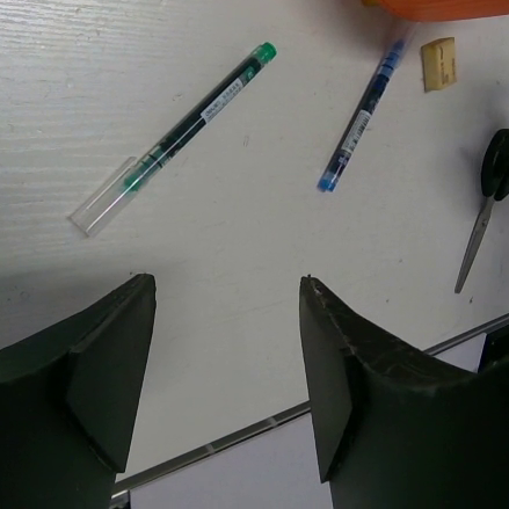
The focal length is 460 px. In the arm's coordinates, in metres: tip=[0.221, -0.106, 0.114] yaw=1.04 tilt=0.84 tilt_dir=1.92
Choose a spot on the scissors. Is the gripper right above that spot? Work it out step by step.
Scissors: at (477, 231)
Going straight down, the gripper lands at: (115, 222)
Gap right in the picture ≈ 0.344 m
Gap up in the picture ≈ -0.056 m
Picture right, in the arm's axes = (cos(yaw), sin(yaw)) = (cos(1.04), sin(1.04)) = (0.506, 0.862)
Picture up, in the arm's axes = (-sin(yaw), cos(yaw)) = (-0.862, 0.506)
Move = gap right × picture right + gap up × picture up = 0.344 × (0.506, 0.862) + (-0.056) × (-0.862, 0.506) = (0.222, 0.268) m
New position = tip + move = (0.221, -0.106) + (0.222, 0.268) = (0.443, 0.162) m
Length of the move = √(0.222² + 0.268²) = 0.348 m
Lined up (within 0.02 m)? 0.348 ≥ 0.02, so no
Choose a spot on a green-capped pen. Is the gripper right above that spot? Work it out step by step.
Green-capped pen: at (181, 139)
Going straight down, the gripper lands at: (115, 222)
Gap right in the picture ≈ 0.035 m
Gap up in the picture ≈ 0.040 m
Picture right, in the arm's axes = (cos(yaw), sin(yaw)) = (cos(1.04), sin(1.04)) = (0.506, 0.862)
Picture up, in the arm's axes = (-sin(yaw), cos(yaw)) = (-0.862, 0.506)
Move = gap right × picture right + gap up × picture up = 0.035 × (0.506, 0.862) + 0.040 × (-0.862, 0.506) = (-0.017, 0.050) m
New position = tip + move = (0.221, -0.106) + (-0.017, 0.050) = (0.204, -0.056) m
Length of the move = √((-0.017)² + 0.050²) = 0.053 m
Lined up (within 0.02 m)? 0.053 ≥ 0.02, so no
